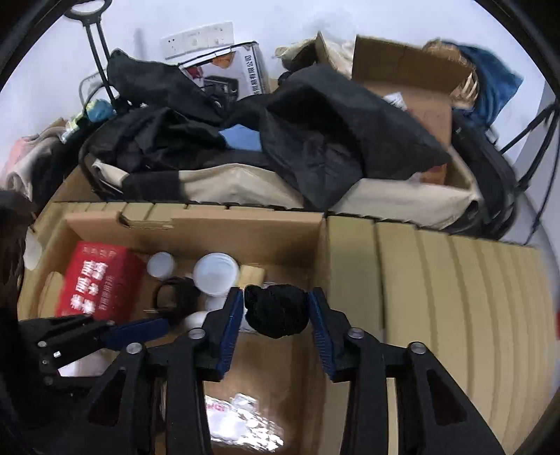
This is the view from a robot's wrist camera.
* **lens-to-point at column 261, row 113 distance (cm):** 21.4
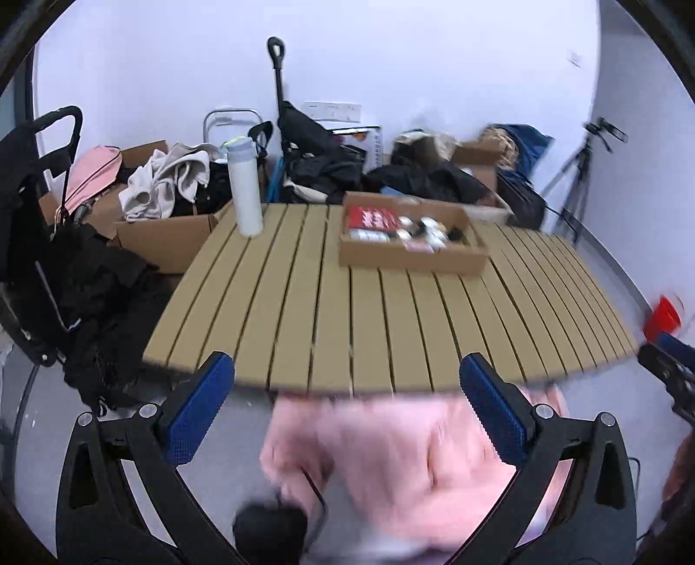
* **lens-to-point at column 376, row 271 distance (cm):** 52.0
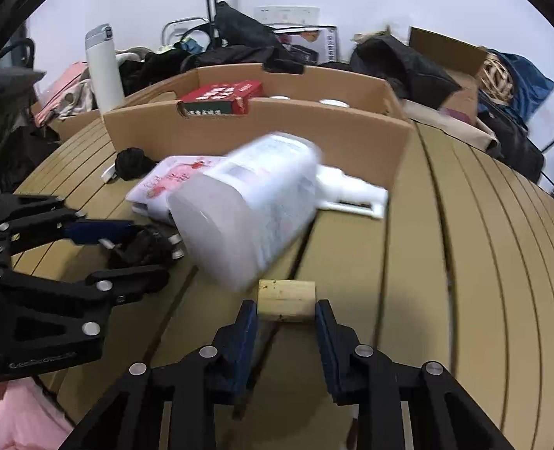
* **lens-to-point at column 189, row 110 distance (cm):** 27.3
